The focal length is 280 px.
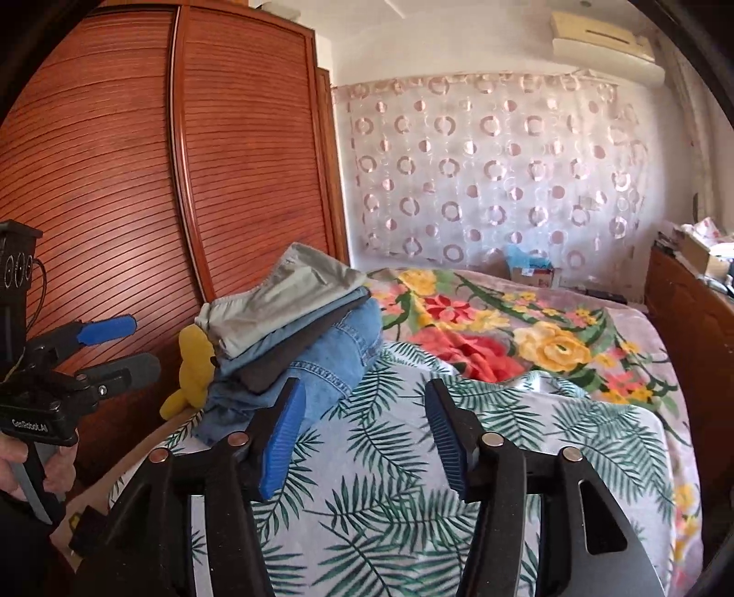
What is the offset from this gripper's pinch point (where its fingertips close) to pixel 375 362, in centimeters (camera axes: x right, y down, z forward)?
(1.6, 3.9, 33.1)

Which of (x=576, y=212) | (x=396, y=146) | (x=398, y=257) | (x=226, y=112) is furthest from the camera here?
(x=398, y=257)

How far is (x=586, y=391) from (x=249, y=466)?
0.891m

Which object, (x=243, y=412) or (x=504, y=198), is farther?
(x=504, y=198)

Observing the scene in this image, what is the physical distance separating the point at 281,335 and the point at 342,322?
0.085 meters

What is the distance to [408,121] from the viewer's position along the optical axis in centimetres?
163.1

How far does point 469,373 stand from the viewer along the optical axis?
776 millimetres

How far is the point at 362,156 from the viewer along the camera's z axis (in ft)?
6.247

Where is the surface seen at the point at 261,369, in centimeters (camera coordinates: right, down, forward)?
(-11.3, 5.9, 29.4)

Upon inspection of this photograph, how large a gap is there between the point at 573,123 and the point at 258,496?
2.096 m

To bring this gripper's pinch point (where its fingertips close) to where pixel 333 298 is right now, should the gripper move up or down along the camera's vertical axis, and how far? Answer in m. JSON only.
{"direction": "up", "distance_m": 0.059}

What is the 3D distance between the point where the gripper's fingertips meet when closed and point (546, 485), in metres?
0.087

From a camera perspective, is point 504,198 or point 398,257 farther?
point 398,257

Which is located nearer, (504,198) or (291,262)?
(291,262)

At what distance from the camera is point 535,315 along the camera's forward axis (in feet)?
3.301

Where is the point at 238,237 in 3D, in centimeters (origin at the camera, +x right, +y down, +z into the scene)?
(-42.6, -26.2, 87.1)

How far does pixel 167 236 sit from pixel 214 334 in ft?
1.786

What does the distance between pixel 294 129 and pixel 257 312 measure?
38.27 inches

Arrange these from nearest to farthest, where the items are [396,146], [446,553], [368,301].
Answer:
[446,553] → [368,301] → [396,146]

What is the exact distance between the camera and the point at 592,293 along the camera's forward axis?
1.418 metres

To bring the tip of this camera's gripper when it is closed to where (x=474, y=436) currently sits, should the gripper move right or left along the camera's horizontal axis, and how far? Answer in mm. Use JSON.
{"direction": "right", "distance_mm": 32}

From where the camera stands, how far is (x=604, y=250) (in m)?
1.335

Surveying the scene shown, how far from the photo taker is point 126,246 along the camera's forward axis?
0.550 m

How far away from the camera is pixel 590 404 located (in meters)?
0.301

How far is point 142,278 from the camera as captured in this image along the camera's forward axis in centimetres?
61.4

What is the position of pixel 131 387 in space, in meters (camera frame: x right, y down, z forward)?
(-0.147, 0.045, 0.131)

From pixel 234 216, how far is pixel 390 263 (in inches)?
59.73
